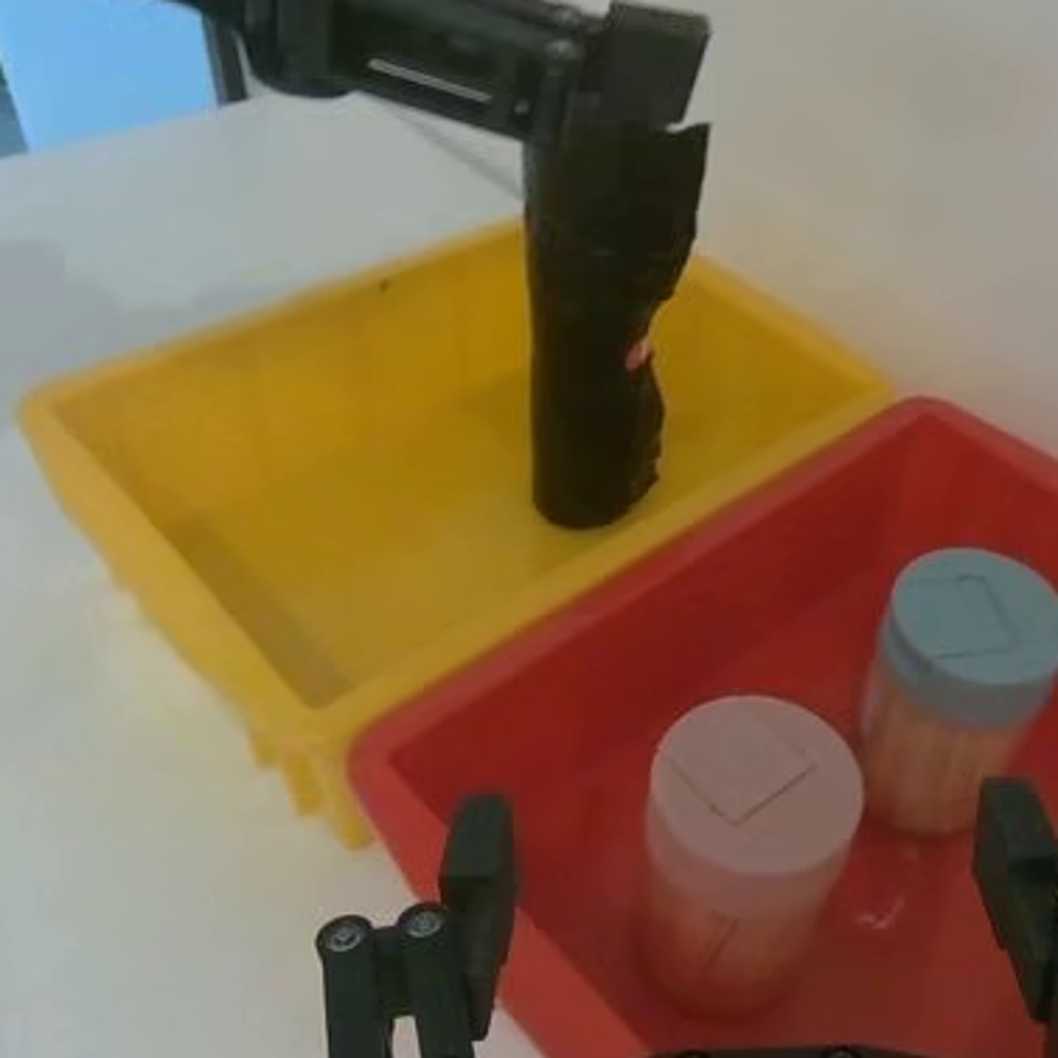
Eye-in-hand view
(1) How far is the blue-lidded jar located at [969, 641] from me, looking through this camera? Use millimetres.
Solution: 292 mm
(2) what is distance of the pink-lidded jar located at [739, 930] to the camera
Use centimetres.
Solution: 25.8 cm
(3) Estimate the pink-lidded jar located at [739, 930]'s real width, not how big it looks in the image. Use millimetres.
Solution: 48 mm
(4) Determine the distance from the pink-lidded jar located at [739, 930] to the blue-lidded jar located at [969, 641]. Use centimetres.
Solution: 9.7 cm
